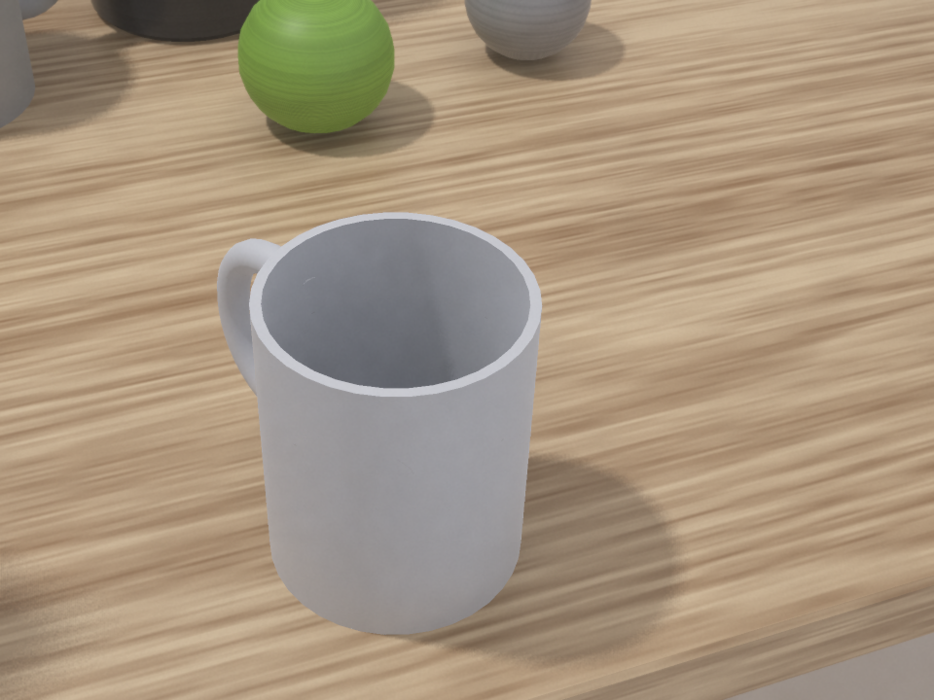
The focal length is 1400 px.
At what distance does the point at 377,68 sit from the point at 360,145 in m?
0.036

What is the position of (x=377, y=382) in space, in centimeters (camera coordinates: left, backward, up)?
(2.7, -42.8, -1.0)

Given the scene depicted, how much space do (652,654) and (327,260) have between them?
0.142 meters

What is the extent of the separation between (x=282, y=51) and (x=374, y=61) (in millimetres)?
37

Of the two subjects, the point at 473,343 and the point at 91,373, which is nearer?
the point at 473,343

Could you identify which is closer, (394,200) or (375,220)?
(375,220)

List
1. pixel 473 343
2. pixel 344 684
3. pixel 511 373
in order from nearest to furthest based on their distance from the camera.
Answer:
pixel 511 373
pixel 344 684
pixel 473 343

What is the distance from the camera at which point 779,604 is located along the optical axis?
1.336 feet

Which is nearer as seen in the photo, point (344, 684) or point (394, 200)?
point (344, 684)

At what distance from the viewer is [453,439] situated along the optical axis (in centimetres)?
34.8

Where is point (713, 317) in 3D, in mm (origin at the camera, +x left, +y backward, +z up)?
(-89, -505, 12)

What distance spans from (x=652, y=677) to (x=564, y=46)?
0.324 m

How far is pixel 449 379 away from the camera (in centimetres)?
42.3

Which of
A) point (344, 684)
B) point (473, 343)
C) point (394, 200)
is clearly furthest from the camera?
point (394, 200)

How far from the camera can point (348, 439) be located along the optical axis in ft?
1.134

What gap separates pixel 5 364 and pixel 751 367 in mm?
254

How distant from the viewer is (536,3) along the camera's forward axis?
600mm

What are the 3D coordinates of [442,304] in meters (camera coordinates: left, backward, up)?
(0.007, -0.406, 0.013)

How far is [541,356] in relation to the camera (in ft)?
1.594

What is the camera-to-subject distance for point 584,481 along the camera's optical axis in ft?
1.448

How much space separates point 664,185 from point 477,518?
236mm

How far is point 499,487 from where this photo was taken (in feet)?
1.226

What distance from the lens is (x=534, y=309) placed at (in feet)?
1.183
